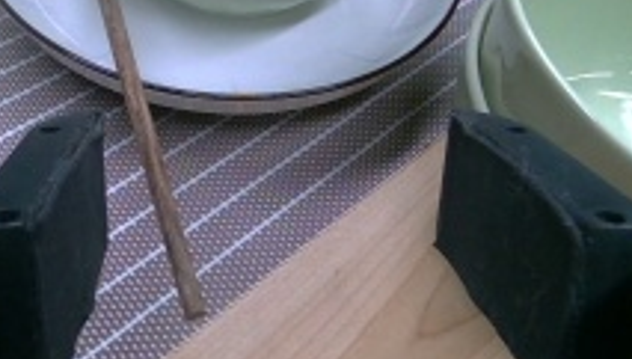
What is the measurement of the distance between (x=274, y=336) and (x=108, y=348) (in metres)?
0.04

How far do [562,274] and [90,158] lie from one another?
62mm

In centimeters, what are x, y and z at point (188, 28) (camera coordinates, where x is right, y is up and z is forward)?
(-4.7, 5.5, 22.7)

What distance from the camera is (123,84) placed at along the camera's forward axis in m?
0.17

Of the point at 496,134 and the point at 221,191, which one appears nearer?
the point at 496,134

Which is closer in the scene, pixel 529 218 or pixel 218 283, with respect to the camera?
pixel 529 218

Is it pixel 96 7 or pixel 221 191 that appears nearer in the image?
pixel 221 191

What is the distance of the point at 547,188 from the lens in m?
0.08

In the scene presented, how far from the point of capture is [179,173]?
201 mm

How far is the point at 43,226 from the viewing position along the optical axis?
0.226ft

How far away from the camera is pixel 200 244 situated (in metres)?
0.19

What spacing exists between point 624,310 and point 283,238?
12.4 cm

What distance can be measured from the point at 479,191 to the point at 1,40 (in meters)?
0.19

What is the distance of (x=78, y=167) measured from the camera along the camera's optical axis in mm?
82

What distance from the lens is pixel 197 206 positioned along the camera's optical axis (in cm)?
19.5

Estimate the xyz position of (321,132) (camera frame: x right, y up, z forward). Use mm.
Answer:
(1, 16, 222)

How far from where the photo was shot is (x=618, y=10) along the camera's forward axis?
200 millimetres

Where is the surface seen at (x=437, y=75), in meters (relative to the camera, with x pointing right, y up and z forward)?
(0.044, 0.039, 0.249)

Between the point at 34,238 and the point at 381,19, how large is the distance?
0.20 metres

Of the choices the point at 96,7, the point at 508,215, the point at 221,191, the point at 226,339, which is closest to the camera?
the point at 508,215

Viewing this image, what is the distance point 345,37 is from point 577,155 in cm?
12.6

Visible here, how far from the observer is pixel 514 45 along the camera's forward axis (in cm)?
13.7

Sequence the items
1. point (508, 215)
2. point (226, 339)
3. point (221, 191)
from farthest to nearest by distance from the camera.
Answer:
1. point (221, 191)
2. point (226, 339)
3. point (508, 215)
